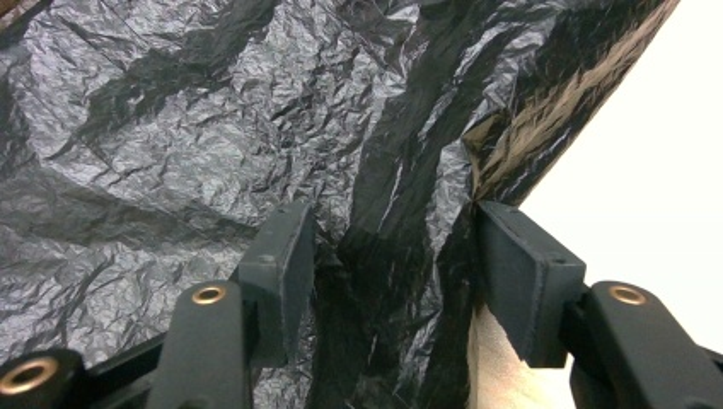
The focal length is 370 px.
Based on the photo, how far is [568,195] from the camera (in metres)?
0.139

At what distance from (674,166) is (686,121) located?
0.024 meters

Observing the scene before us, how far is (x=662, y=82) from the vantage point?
0.164 metres

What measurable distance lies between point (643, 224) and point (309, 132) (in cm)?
13.1

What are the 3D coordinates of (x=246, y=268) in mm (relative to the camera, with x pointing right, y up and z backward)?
(-22, -12, -71)

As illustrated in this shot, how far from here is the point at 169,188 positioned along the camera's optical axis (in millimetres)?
130

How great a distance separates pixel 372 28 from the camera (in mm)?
149

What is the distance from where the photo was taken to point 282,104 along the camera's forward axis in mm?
141

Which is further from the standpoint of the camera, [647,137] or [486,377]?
[647,137]

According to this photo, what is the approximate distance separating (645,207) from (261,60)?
16.2cm

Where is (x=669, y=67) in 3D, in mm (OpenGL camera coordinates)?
(140, 62, -167)

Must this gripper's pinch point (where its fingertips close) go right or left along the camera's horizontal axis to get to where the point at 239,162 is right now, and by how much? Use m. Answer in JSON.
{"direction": "left", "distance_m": 0.052}

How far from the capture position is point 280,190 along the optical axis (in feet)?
0.421

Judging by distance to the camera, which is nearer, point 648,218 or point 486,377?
point 486,377

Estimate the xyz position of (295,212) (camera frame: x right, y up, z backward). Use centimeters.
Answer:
(-1.6, -0.2, -9.2)

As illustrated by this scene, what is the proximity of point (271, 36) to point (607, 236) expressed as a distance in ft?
0.505

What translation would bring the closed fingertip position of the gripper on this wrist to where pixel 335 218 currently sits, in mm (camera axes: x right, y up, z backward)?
(-17, 2, -7)

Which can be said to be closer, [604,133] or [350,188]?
[350,188]

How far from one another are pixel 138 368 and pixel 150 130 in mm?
105

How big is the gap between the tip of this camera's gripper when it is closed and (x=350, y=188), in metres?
0.021

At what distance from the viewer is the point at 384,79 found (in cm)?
13.7

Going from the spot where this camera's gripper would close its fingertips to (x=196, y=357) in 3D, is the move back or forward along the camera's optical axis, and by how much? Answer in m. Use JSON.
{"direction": "back", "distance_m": 0.058}

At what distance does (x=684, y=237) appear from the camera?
138mm

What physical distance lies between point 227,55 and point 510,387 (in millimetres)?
159

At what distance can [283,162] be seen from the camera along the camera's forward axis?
0.434 ft
